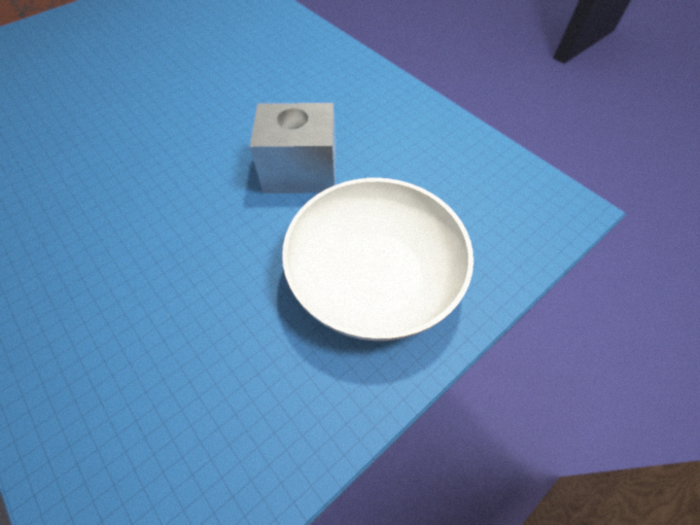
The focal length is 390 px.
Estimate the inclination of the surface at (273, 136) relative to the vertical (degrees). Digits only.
90
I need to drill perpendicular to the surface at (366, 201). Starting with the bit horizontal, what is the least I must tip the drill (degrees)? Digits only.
38
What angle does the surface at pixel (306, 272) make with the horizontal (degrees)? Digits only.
42
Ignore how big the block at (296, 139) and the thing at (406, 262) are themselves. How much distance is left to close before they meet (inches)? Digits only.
1
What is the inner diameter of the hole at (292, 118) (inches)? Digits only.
1
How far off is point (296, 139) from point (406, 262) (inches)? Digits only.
6
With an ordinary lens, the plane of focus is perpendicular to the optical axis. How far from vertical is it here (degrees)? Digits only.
59
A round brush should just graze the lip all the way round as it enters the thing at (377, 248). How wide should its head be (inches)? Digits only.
6
